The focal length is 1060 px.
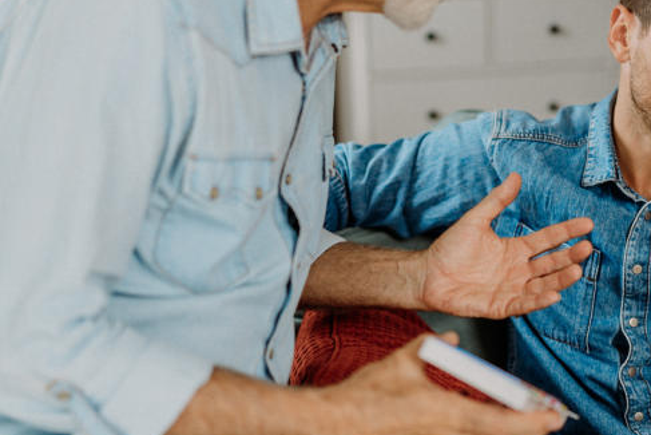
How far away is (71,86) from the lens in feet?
2.89

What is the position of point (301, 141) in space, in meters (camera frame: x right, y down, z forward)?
(-0.02, -0.08, 1.09)

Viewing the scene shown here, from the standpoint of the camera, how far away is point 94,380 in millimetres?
898

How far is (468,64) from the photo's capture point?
10.9 ft

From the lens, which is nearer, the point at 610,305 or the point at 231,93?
the point at 231,93

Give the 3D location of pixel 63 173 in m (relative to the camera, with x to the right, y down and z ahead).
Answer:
(-0.21, -0.04, 0.88)

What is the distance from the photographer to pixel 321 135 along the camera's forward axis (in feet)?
3.78

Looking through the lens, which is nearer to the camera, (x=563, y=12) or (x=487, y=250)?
(x=487, y=250)

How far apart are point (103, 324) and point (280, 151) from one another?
0.81 ft

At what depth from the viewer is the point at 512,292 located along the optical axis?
1276 millimetres

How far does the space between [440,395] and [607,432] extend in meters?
0.57

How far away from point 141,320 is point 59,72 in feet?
0.78

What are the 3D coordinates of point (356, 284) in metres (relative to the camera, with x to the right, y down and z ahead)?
(0.04, 0.08, 1.35)

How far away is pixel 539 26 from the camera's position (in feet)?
10.8

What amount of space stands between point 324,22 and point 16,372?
470 millimetres

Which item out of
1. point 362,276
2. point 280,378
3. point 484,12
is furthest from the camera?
point 484,12

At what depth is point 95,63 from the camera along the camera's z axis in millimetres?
885

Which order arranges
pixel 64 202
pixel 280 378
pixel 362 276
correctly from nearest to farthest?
pixel 64 202, pixel 280 378, pixel 362 276

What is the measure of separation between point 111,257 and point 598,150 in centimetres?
78

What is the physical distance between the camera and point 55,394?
2.98 ft

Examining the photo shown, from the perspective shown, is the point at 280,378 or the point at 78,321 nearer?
the point at 78,321

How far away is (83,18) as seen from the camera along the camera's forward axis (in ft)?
2.94

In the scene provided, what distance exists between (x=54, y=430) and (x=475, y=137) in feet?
2.55
